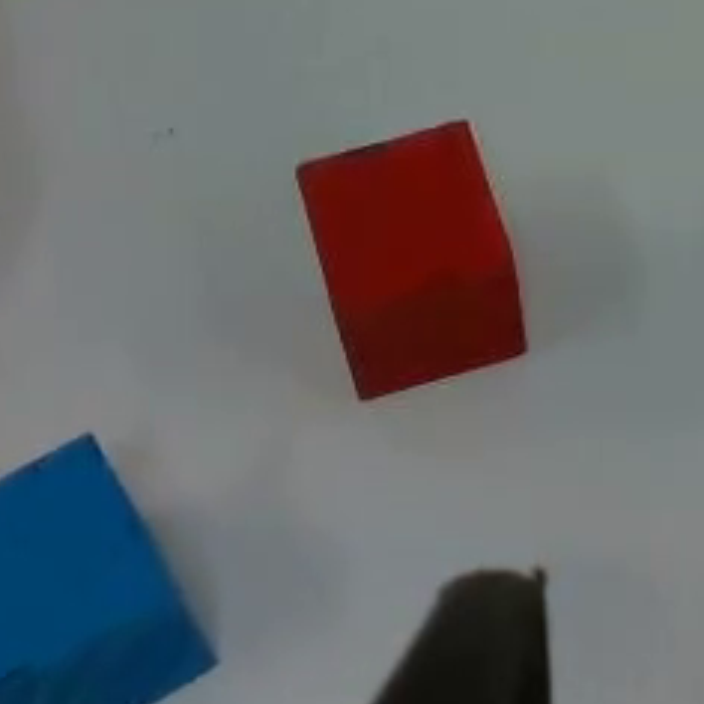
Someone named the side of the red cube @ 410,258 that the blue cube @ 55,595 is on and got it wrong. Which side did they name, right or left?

right

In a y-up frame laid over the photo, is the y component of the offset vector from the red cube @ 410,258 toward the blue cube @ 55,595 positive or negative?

negative

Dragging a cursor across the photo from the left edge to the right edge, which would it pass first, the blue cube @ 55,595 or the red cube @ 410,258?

the blue cube

